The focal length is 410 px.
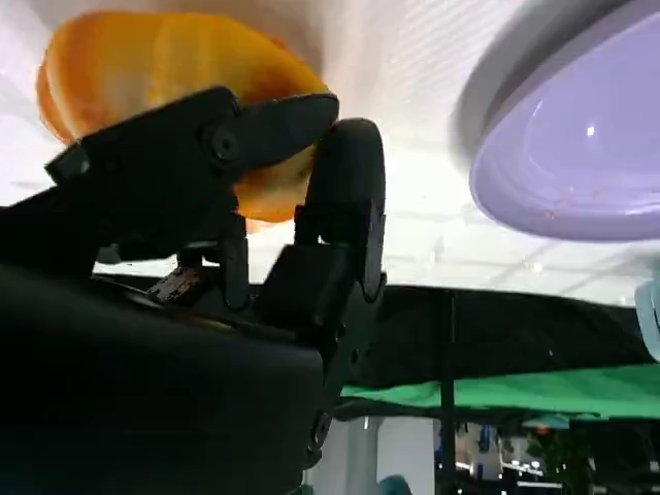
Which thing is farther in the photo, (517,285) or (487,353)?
(487,353)

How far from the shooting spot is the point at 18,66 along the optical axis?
0.578 feet

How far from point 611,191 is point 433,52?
146 millimetres

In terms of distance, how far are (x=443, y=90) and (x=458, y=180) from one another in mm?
78

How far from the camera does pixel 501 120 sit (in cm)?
15.7

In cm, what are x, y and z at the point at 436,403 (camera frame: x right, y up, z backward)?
(22.5, -32.4, -85.3)

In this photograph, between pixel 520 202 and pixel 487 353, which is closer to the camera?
pixel 520 202

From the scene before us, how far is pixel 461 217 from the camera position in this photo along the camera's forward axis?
287 millimetres

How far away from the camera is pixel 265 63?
11.6cm

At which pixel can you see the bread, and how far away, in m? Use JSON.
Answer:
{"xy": [156, 62], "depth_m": 0.105}

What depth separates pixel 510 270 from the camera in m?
0.385

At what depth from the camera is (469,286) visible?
17.20 inches

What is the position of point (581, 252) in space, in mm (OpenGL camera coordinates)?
(210, -1, -336)

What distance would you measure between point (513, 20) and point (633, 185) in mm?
139

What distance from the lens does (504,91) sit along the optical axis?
0.575 ft

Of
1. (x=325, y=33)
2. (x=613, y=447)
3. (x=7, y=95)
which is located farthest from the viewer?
(x=613, y=447)

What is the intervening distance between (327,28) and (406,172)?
10.7cm

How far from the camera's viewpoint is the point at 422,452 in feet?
4.785
